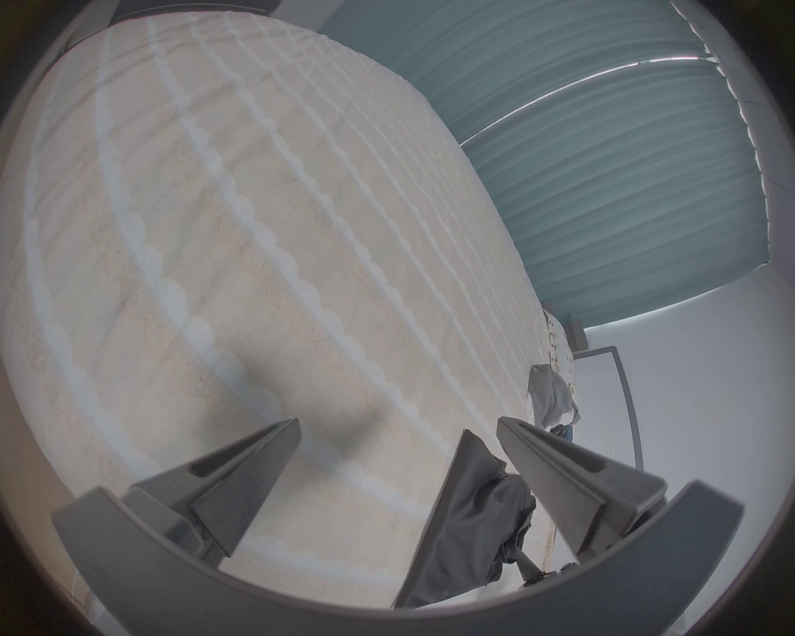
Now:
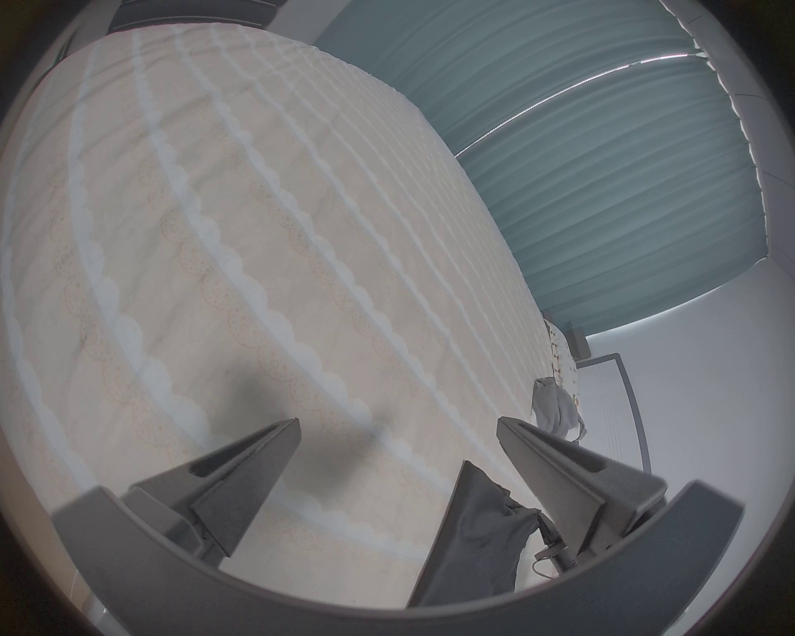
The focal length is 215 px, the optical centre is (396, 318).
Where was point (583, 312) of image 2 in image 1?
[582, 304]
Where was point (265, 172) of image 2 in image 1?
[290, 157]
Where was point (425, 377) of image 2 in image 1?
[430, 348]
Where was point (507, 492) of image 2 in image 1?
[503, 464]
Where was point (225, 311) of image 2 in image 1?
[262, 278]
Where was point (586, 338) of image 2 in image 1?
[584, 330]
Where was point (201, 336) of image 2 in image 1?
[241, 299]
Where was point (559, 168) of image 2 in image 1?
[563, 161]
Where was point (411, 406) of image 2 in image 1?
[418, 373]
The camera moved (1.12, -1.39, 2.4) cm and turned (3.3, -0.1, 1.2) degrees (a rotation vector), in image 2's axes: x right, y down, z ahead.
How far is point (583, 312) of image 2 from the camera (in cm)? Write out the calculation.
Match in image 1: (582, 304)
Lens distortion: too large to triangulate
Depth by eye: about 137.5 cm
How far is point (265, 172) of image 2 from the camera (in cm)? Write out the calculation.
Match in image 1: (290, 157)
Lens distortion: too large to triangulate
Depth by eye: about 15.2 cm
